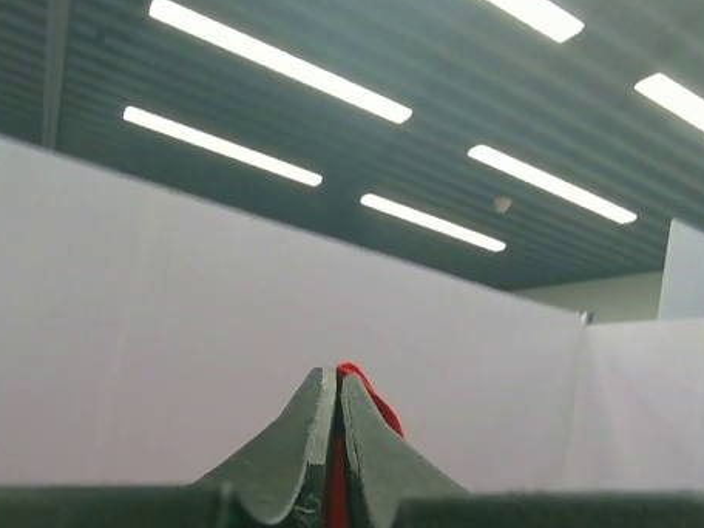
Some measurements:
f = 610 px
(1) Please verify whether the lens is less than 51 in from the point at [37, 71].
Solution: nope
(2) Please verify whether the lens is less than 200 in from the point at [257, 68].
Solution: yep
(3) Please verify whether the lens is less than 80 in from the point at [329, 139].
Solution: nope
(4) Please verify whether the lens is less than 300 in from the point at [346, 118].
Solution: yep
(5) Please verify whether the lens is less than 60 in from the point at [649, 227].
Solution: nope
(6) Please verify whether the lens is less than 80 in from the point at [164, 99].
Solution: nope
